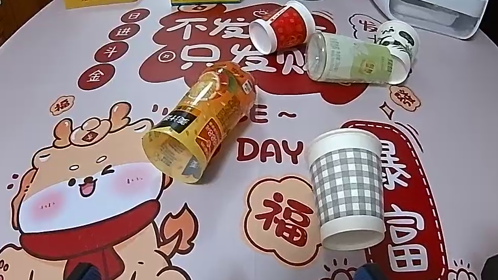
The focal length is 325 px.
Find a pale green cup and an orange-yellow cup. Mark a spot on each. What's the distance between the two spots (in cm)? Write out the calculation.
Pale green cup: pixel (354, 64), depth ≈ 36.2 cm
Orange-yellow cup: pixel (202, 129), depth ≈ 27.8 cm
Gap across the image ≈ 20.7 cm
Depth gap = 36.2 − 27.8 = 8.4 cm
Straight-line distance = √(gap across the image² + depth gap²) = √(20.7² + 8.4²) = 22.3 cm
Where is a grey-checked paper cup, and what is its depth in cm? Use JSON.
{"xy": [346, 190], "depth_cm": 23.5}
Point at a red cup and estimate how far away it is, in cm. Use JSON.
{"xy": [283, 27], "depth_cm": 40.6}
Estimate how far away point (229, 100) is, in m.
0.30
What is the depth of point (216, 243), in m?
0.27
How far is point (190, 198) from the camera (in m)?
0.30
